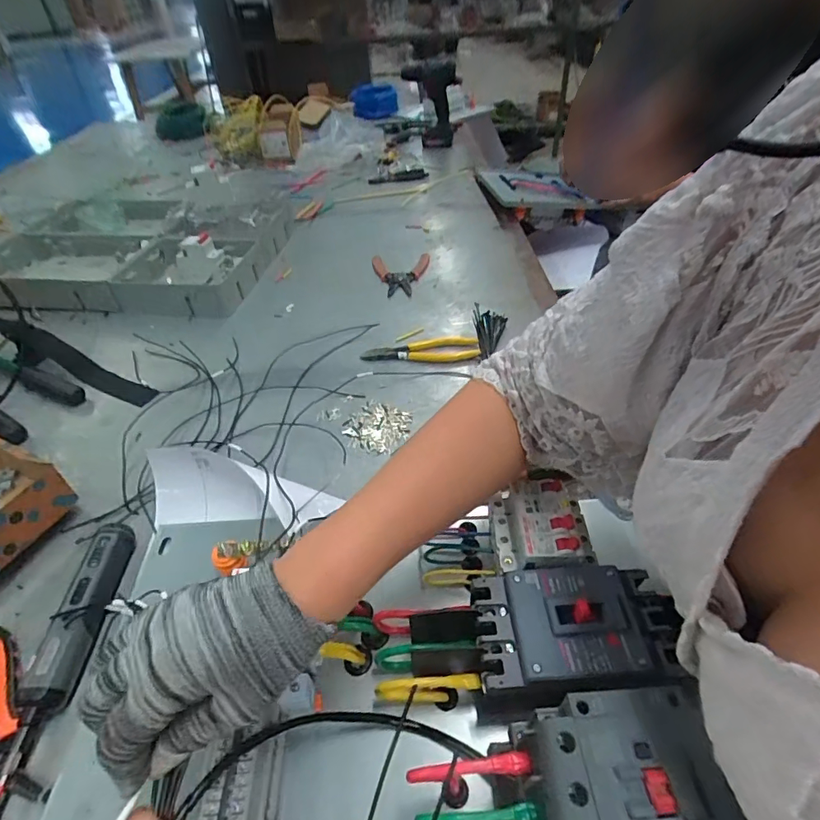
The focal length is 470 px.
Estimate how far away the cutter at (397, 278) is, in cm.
86.5
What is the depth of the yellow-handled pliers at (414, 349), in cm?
68.9
